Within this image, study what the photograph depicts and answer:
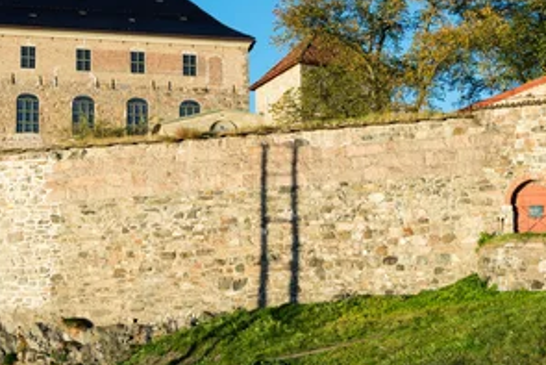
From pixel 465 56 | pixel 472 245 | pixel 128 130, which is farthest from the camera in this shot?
pixel 128 130

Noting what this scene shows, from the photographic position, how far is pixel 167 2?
72.6 metres

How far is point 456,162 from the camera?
98.2 feet

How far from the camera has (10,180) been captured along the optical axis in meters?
32.8

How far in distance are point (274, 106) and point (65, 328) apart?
22015 mm

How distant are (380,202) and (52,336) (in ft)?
30.3

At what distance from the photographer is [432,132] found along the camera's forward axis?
3019 centimetres

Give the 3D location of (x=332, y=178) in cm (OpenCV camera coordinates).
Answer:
(153, -10, 3073)

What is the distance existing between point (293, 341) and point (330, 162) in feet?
17.6

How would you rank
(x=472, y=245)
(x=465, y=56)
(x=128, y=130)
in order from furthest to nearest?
(x=128, y=130)
(x=465, y=56)
(x=472, y=245)

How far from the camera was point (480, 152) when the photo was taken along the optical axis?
29.9 m

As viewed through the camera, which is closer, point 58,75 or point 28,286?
point 28,286

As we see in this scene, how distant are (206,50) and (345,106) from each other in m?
24.7

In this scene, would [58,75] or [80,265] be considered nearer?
[80,265]

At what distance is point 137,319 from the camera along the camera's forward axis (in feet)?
102

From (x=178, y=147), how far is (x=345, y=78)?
51.5 feet

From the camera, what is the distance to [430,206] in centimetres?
2989

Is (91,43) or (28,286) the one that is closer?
(28,286)

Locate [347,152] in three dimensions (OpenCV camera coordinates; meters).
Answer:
(1.91, -0.77, 30.70)

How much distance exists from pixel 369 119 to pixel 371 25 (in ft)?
53.8

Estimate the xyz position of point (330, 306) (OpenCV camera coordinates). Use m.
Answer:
(1.42, 3.06, 29.60)

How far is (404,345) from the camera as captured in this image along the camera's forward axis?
947 inches

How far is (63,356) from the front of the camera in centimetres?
3067
